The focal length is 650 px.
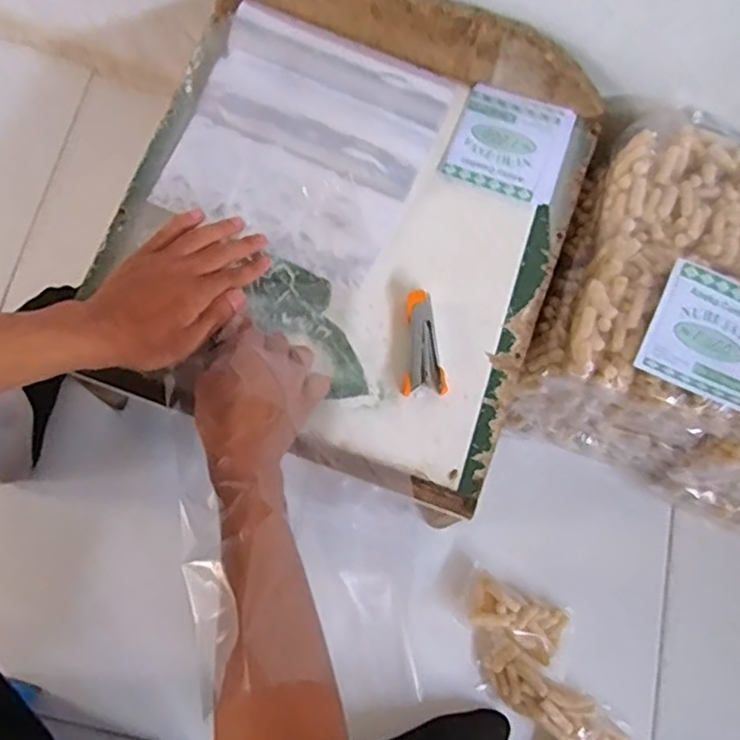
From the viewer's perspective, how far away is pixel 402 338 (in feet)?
1.906

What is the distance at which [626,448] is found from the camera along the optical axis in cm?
68.6

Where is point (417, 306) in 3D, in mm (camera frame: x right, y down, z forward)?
(41, -54, 570)

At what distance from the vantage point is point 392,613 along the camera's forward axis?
647 millimetres

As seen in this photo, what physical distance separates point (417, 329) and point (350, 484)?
215 millimetres

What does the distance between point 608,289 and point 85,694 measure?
2.036ft

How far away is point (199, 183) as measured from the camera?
61.4 cm

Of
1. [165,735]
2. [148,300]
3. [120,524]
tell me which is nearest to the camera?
[148,300]

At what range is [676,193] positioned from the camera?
593mm

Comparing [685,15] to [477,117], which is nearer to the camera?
[685,15]

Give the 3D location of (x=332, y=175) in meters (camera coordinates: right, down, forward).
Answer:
(-0.035, -0.178, 0.612)

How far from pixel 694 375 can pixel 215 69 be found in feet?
1.687

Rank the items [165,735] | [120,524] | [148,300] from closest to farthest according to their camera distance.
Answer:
[148,300] → [165,735] → [120,524]

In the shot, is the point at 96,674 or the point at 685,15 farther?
the point at 96,674

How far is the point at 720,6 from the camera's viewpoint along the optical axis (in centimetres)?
52.1

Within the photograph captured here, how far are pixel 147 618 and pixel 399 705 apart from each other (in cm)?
27.0

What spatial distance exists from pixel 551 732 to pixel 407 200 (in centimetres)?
51.8

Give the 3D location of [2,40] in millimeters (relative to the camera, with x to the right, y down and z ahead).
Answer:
(-482, -430, 863)

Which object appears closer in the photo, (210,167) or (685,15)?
(685,15)

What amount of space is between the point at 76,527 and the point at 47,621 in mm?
98

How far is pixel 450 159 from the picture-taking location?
62.5cm

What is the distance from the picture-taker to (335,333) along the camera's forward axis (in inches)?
22.92

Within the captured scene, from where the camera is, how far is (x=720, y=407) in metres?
0.541
